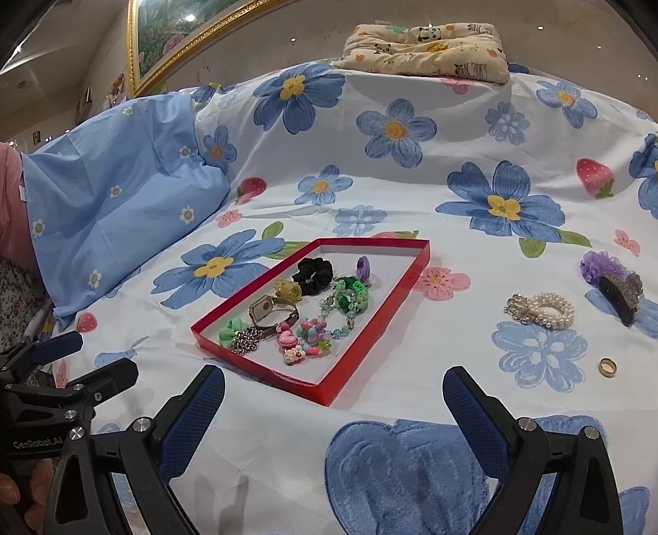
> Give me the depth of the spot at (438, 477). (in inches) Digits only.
4.3
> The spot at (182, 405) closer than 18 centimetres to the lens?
yes
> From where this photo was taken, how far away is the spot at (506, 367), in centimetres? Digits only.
18.9
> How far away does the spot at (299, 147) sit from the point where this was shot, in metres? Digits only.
0.660
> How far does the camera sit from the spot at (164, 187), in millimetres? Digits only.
686
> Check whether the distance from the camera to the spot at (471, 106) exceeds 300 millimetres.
yes
